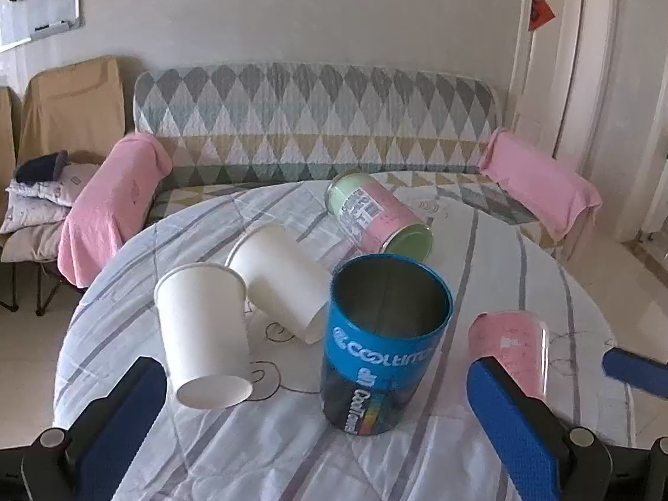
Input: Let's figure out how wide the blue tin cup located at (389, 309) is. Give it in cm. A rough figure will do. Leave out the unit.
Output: 6
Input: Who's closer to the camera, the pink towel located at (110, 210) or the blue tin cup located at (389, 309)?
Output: blue tin cup
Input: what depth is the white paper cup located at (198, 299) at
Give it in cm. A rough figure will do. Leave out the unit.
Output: 24
